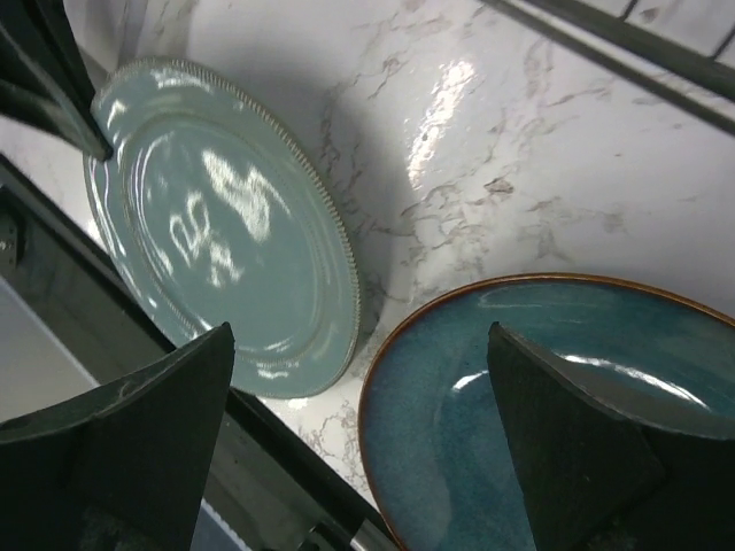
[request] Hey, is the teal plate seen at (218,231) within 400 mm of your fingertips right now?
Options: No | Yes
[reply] Yes
